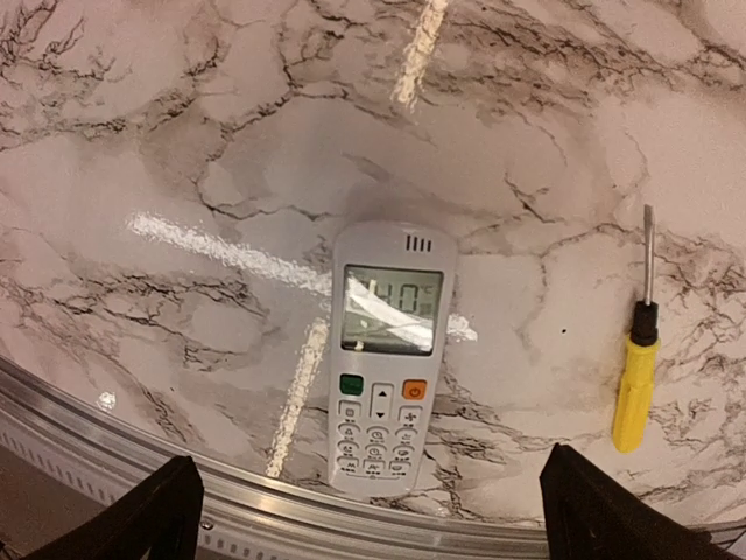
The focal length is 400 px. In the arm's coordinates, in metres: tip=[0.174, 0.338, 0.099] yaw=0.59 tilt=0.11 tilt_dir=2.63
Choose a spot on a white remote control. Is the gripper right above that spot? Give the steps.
White remote control: pixel (386, 356)
Where the gripper would land: (378, 346)
Error right in the image ≈ 0.003 m
Error up in the image ≈ -0.004 m
Image right, in the arm's axes = (cos(yaw), sin(yaw)) = (cos(0.59), sin(0.59)) = (0.831, 0.556)
Image up, in the arm's axes = (-sin(yaw), cos(yaw)) = (-0.556, 0.831)
Move = error right × image right + error up × image up = 0.003 × (0.831, 0.556) + (-0.004) × (-0.556, 0.831) = (0.005, -0.002) m
New position = tip + move = (0.174, 0.338) + (0.005, -0.002) = (0.179, 0.336) m
Length of the move = √(0.005² + (-0.002)²) = 0.005 m
Lined up (within 0.02 m)? 0.005 < 0.02, so yes
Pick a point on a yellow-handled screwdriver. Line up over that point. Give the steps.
Yellow-handled screwdriver: pixel (635, 373)
Where the gripper would land: (378, 346)
Error right in the image ≈ 0.130 m
Error up in the image ≈ -0.023 m
Image right, in the arm's axes = (cos(yaw), sin(yaw)) = (cos(0.59), sin(0.59)) = (0.831, 0.556)
Image up, in the arm's axes = (-sin(yaw), cos(yaw)) = (-0.556, 0.831)
Move = error right × image right + error up × image up = 0.130 × (0.831, 0.556) + (-0.023) × (-0.556, 0.831) = (0.121, 0.053) m
New position = tip + move = (0.174, 0.338) + (0.121, 0.053) = (0.295, 0.391) m
Length of the move = √(0.121² + 0.053²) = 0.132 m
Lined up before moving (within 0.02 m)? 0.132 ≥ 0.02, so no
